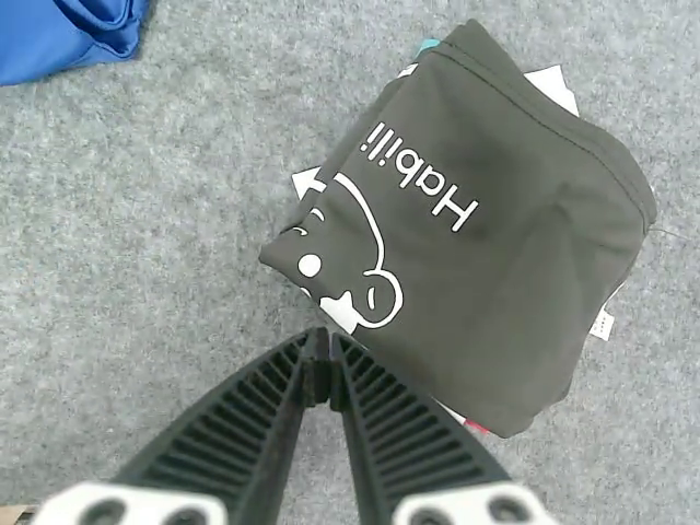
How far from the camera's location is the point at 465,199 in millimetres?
253

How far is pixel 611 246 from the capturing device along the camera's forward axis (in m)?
0.257

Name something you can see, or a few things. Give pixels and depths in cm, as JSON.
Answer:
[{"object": "dark shirt", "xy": [492, 252], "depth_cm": 24.9}]

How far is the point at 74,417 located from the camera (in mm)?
267

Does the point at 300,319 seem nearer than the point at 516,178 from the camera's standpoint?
No

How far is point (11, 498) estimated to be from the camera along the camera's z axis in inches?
10.24

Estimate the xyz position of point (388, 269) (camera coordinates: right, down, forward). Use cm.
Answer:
(1.4, 0.3, 24.1)

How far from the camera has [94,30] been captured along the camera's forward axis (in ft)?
0.848

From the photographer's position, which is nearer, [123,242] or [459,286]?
[459,286]

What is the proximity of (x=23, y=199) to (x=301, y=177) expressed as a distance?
144 mm

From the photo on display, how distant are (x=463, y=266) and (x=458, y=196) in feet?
0.119

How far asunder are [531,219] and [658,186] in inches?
6.89

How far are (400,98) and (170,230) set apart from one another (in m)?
0.145

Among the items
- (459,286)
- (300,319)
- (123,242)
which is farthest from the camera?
(300,319)

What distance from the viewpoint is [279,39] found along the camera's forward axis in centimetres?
28.6

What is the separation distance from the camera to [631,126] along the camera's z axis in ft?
1.160

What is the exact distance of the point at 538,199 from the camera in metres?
0.251

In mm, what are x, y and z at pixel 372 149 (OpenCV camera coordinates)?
(6, -59, 254)
